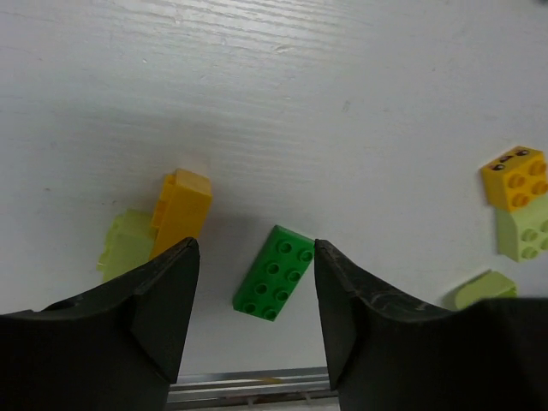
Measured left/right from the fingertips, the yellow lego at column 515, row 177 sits 166 millimeters to the right.
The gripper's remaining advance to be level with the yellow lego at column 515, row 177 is 72 millimeters.
